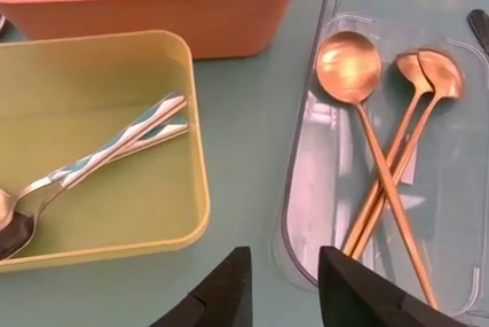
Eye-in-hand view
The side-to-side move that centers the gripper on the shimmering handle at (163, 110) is seven centimetres to the left.
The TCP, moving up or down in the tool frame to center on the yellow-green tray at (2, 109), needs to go three centimetres up.
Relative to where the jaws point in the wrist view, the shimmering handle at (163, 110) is three centimetres up.
